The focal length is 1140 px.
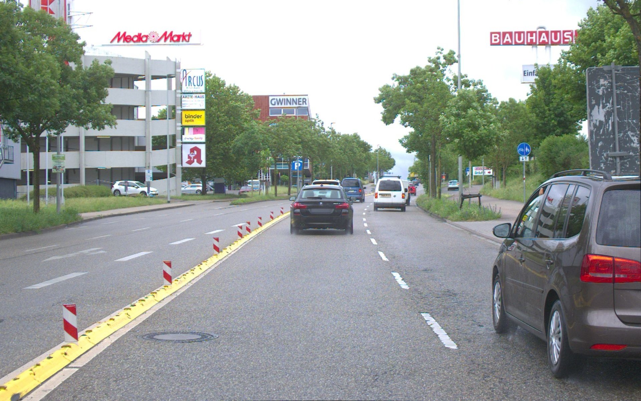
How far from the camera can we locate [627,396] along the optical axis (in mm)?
8410

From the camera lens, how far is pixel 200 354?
1028cm

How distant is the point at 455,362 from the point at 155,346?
2.81 m

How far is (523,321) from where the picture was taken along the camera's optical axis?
1036cm

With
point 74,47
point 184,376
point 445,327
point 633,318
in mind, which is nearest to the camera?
point 633,318

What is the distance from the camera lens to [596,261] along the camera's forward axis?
7.88m

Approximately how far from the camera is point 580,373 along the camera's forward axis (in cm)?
794

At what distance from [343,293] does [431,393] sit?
289 inches

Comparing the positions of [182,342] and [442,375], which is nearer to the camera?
[442,375]

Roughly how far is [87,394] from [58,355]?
2036 millimetres

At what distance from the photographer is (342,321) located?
1261 cm

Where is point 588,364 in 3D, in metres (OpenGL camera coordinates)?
(1.92, -1.19, -8.13)

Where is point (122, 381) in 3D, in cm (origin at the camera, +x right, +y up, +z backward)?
(-151, -141, -881)

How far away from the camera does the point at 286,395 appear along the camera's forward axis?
27.2 ft

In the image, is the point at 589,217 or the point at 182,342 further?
the point at 182,342

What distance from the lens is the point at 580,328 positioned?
855cm

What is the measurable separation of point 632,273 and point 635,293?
0.15m

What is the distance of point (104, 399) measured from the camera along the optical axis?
800 cm

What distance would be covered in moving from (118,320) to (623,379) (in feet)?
21.4

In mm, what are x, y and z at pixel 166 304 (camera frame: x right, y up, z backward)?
(-1892, -1337, -14216)

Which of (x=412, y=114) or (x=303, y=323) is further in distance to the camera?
(x=412, y=114)

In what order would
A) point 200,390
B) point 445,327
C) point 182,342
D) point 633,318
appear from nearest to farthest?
point 633,318
point 200,390
point 182,342
point 445,327

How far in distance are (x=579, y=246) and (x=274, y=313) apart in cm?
537
